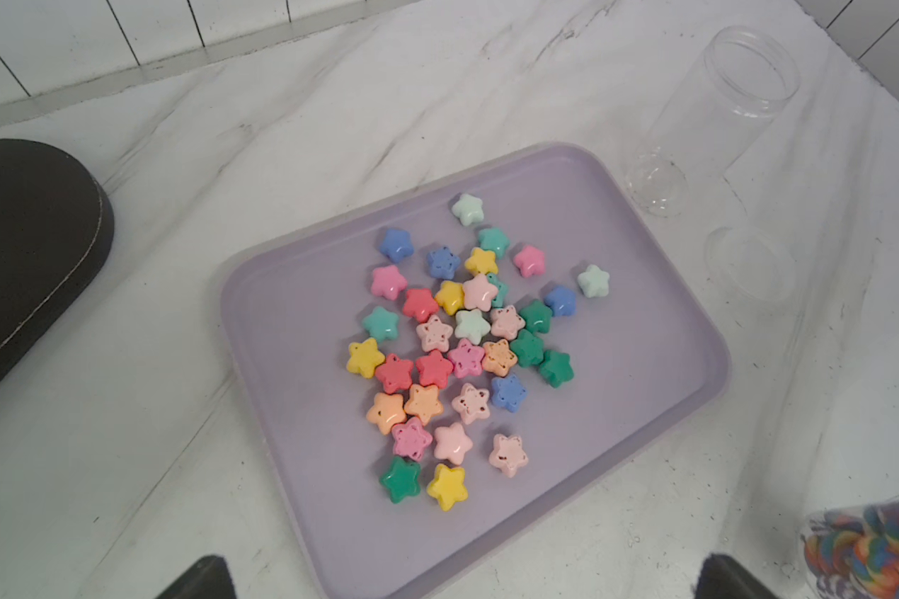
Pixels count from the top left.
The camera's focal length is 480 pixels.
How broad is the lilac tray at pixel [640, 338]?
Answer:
21.7 centimeters.
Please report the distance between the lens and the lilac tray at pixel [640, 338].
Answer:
34.3 centimeters.
